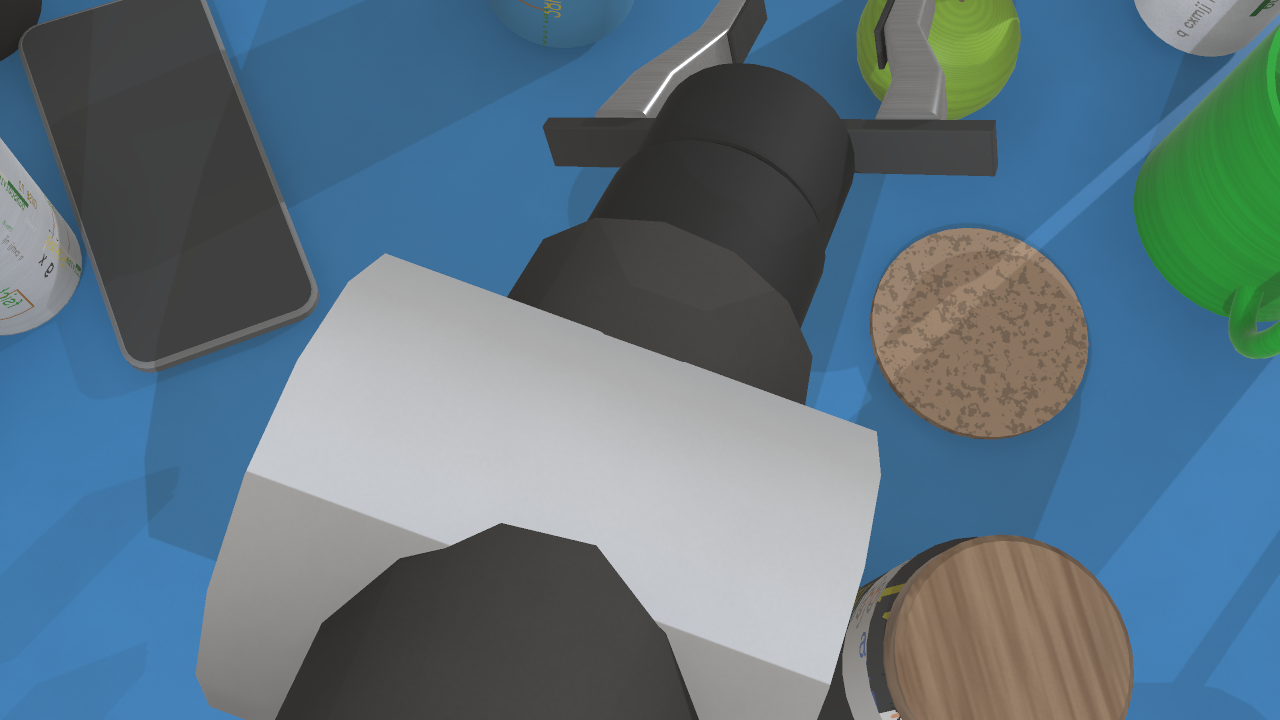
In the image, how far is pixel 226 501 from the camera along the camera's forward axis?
18.63 inches

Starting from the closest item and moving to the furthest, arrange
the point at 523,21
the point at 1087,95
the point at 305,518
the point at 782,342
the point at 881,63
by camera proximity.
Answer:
the point at 305,518
the point at 782,342
the point at 881,63
the point at 523,21
the point at 1087,95

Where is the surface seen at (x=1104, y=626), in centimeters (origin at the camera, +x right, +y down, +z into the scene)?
(12.0, 6.9, 34.0)

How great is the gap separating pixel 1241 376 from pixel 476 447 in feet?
1.31

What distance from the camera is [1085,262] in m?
0.54

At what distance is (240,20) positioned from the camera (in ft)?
1.75

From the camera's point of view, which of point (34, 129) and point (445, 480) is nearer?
point (445, 480)

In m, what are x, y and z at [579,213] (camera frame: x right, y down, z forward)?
(-0.024, -0.058, 0.521)

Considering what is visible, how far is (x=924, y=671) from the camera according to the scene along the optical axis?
1.089ft

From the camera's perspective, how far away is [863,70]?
52.5cm

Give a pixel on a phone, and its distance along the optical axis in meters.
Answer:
[167, 179], 0.500 meters

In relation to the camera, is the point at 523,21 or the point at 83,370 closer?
the point at 83,370

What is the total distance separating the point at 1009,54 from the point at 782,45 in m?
0.10

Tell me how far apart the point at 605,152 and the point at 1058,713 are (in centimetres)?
20.1

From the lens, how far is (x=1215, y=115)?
19.10 inches

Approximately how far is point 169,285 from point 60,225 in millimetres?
42

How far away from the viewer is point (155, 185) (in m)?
0.50

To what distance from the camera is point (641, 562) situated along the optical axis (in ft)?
0.76
